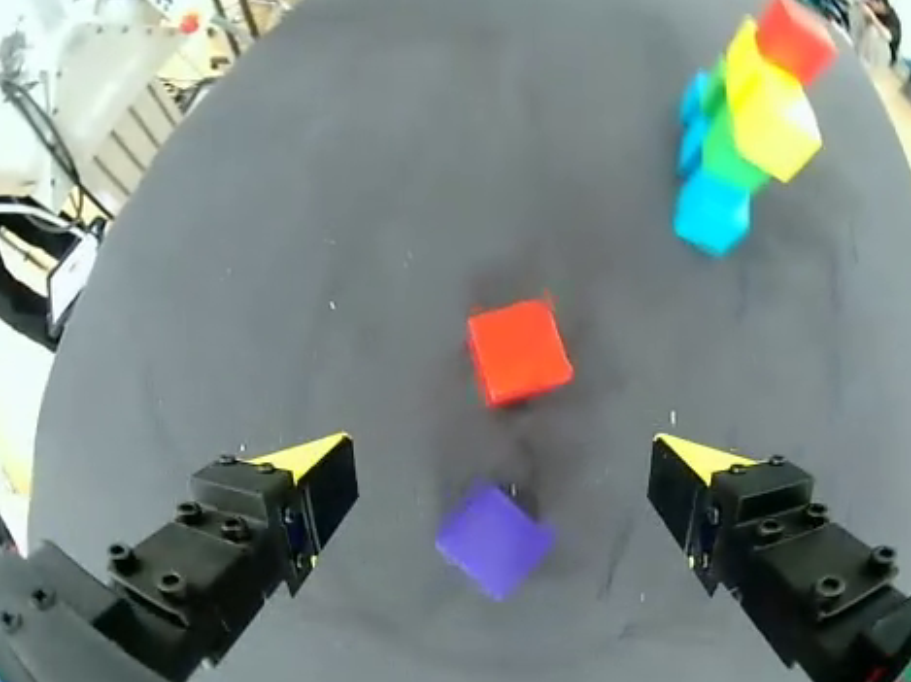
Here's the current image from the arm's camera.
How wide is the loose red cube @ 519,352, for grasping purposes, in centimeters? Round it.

3

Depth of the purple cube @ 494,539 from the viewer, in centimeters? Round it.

12

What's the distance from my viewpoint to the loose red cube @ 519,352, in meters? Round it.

0.15

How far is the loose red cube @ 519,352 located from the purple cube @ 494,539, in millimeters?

67

